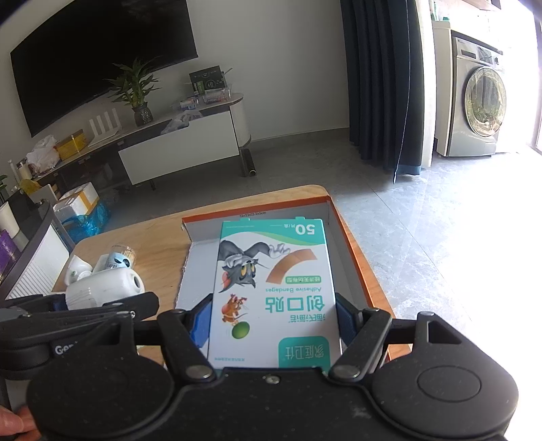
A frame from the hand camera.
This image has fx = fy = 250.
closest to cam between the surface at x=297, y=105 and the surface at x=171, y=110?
It's the surface at x=171, y=110.
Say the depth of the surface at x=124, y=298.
Estimated at 14.5 centimetres.
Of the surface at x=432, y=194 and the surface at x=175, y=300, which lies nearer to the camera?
The surface at x=175, y=300, by the look of it.
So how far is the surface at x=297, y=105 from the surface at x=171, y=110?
Estimated: 78.6 centimetres.
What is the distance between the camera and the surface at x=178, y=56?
Maybe 108.8 centimetres.
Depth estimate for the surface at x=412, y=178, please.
Looks like 114.4 centimetres.
